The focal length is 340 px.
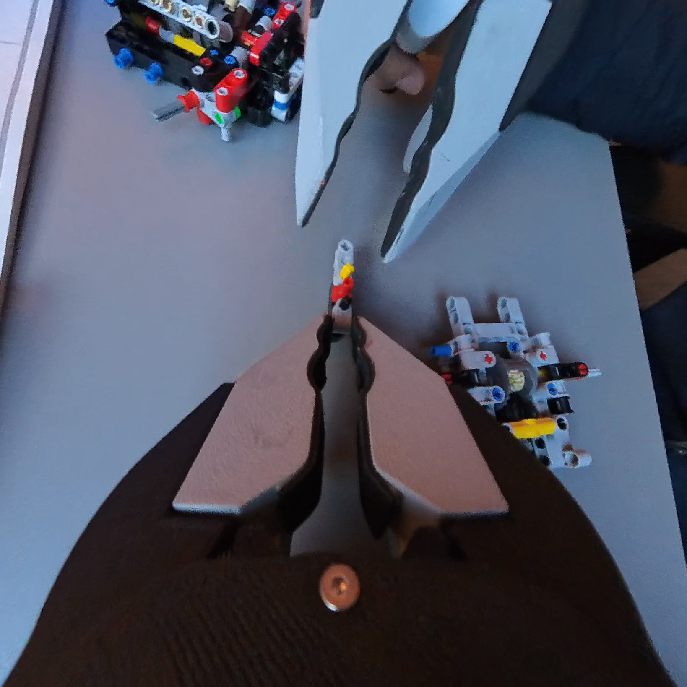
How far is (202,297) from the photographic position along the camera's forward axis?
0.153 m

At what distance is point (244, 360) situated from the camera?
14.9 centimetres

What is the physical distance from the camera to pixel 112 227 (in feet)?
0.499

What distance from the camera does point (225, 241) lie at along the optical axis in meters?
0.165

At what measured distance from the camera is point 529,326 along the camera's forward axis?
7.88 inches

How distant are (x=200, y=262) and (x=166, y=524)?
125 millimetres

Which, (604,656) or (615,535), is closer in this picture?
(604,656)

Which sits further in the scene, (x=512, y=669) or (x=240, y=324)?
(x=240, y=324)

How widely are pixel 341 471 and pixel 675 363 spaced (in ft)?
0.833

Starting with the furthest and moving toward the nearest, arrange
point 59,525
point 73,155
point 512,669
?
point 73,155
point 59,525
point 512,669

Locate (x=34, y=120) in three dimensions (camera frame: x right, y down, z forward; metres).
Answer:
(-0.142, -0.102, 0.157)

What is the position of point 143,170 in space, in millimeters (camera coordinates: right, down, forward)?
(-97, -84, 165)

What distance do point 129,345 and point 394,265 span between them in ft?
0.438

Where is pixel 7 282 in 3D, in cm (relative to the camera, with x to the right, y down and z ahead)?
(-13.3, -2.4, 13.4)

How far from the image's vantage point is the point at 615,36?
8.82 inches

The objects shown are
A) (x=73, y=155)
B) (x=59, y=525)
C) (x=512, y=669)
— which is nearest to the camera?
(x=512, y=669)

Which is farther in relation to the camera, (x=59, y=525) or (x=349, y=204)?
(x=349, y=204)

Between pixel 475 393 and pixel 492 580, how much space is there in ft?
0.344

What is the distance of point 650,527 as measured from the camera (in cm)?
17.7

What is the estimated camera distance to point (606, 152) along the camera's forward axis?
28.1 centimetres

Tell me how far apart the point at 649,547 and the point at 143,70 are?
36.6 cm

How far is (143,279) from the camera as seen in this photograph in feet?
0.487

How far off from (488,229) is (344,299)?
4.86 inches
